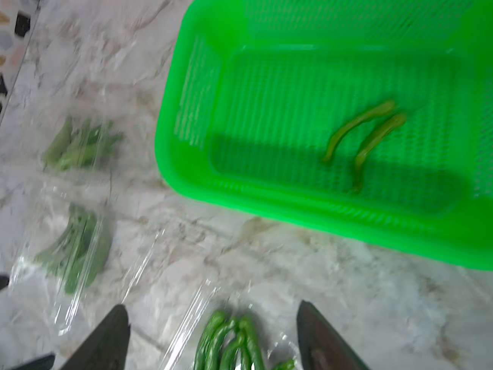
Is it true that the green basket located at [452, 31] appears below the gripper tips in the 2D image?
no

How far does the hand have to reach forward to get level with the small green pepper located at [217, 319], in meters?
0.153

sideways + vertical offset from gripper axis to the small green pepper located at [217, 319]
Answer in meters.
right 0.003, then down 0.219

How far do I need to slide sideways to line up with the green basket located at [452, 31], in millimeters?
right 267

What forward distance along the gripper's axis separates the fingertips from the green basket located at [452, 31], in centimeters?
26.3

